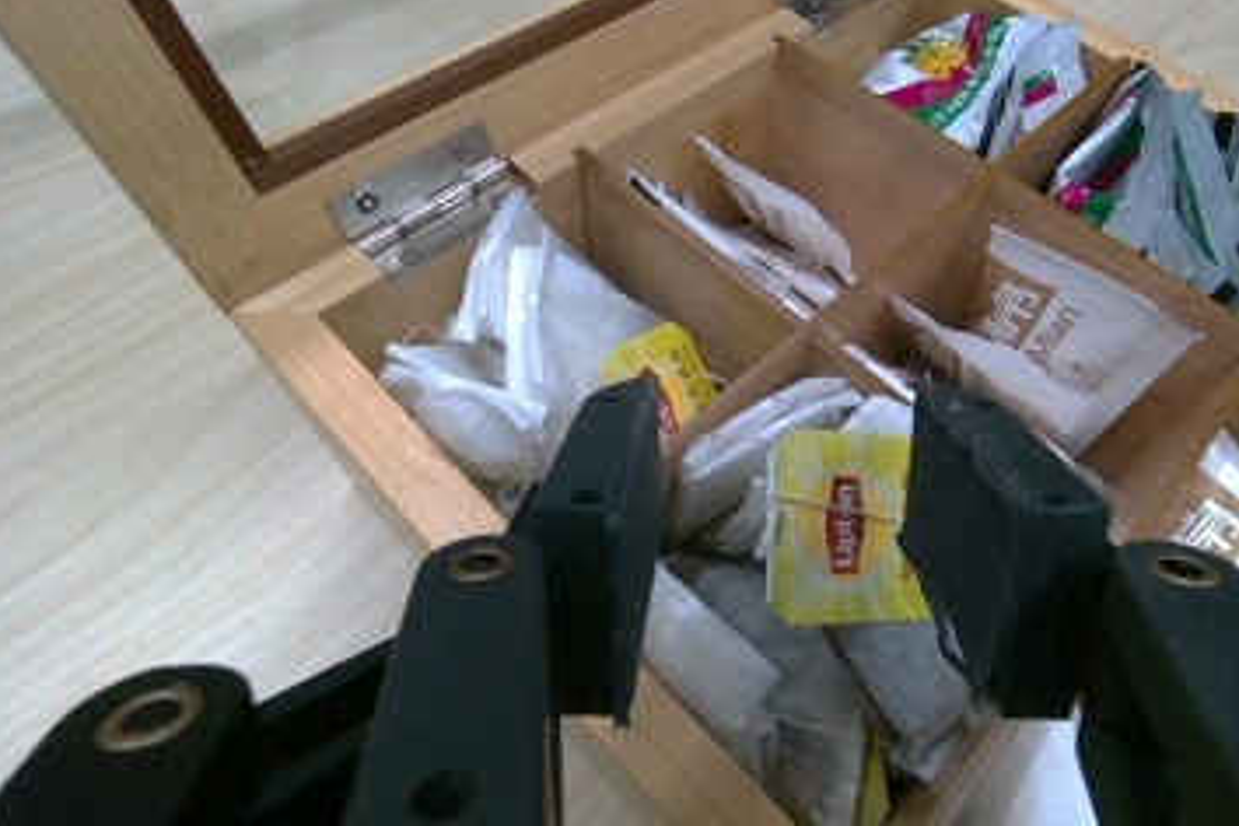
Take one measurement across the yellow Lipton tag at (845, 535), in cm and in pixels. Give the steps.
Actual span ≈ 2.8 cm
Endpoints: (842, 437), (849, 622)
Span in pixels = √((849 - 842)² + (622 - 437)²) = 185 px
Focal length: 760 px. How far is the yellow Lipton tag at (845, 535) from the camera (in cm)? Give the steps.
Depth = focal length · actual span / span in pixels = 760 · 2.8 / 185 = 11.5 cm
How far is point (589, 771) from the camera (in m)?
0.176
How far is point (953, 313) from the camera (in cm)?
19.8
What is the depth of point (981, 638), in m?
0.078
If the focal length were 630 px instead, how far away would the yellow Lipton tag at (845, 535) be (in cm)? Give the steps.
Depth = focal length · actual span / span in pixels = 630 · 2.8 / 185 = 9.5 cm
